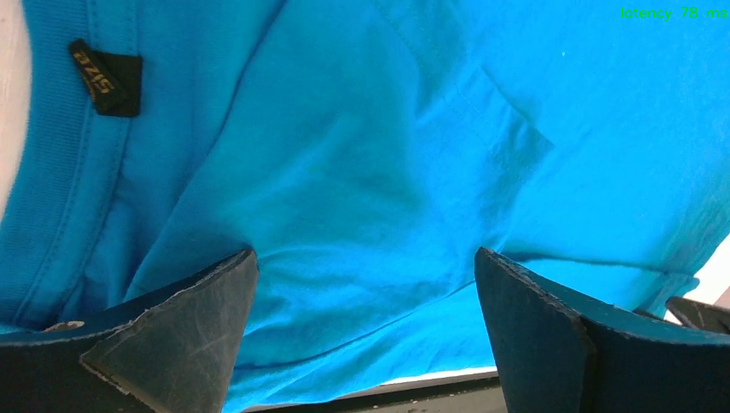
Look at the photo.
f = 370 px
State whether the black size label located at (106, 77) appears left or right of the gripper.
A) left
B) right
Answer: A)
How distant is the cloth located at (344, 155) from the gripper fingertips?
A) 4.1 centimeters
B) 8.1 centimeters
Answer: A)
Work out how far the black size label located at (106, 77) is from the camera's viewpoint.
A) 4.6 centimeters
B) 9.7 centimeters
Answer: B)
